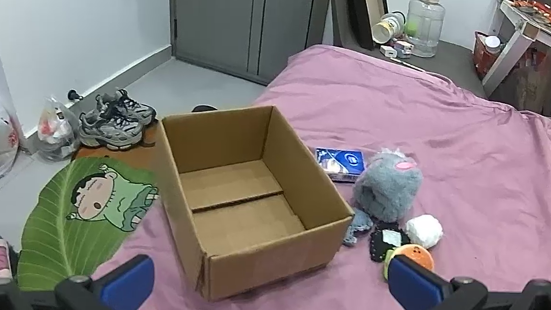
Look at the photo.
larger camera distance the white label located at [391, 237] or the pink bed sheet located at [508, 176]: pink bed sheet
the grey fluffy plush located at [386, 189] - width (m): 0.07
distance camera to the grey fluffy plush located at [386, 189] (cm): 43
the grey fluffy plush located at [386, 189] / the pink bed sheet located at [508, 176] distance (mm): 319
